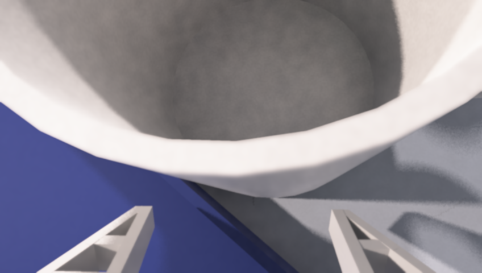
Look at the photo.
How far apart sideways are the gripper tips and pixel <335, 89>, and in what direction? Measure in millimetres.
It comes to 33 millimetres right.
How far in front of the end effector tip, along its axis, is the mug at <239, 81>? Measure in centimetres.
4.3 centimetres more.
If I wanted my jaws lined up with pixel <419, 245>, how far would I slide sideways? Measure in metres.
For pixel <419, 245>: 0.057 metres right.
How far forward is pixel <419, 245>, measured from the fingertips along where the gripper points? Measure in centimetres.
0.7 centimetres more.
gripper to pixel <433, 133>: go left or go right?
Right.
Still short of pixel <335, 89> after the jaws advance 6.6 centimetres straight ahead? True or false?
False.
